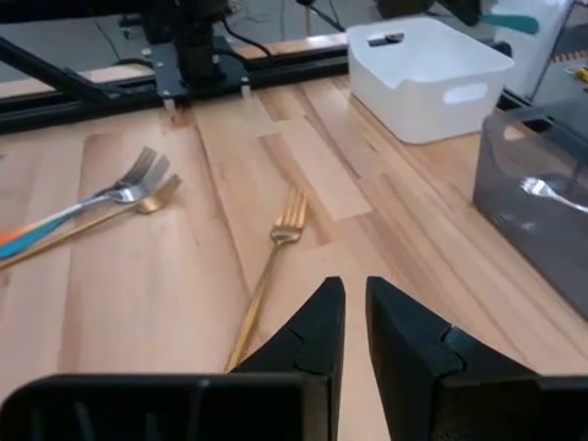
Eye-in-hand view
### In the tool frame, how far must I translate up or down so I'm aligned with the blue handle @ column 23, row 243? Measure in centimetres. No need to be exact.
down by 9

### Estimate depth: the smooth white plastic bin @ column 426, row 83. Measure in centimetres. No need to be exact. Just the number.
41

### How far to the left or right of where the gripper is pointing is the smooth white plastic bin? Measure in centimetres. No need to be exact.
right by 10

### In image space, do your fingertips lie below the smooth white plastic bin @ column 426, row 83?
yes

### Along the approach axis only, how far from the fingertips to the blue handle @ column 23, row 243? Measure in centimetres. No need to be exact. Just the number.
23

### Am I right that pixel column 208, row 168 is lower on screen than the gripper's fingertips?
no

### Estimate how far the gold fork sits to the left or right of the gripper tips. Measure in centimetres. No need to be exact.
left by 4

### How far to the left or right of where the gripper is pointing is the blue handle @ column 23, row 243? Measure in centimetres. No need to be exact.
left by 28

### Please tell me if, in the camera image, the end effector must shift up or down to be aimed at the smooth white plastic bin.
up

